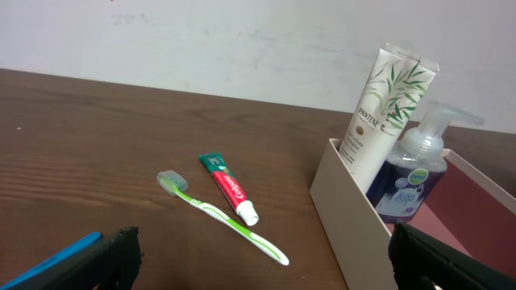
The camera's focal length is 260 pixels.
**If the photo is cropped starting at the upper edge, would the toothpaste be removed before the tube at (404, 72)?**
no

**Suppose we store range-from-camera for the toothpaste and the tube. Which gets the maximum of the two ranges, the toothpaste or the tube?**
the toothpaste

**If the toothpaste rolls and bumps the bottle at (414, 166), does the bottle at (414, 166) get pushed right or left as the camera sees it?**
right

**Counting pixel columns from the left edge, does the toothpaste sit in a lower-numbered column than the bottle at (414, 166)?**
yes

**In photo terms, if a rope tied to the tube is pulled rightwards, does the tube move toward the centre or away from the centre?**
away from the centre

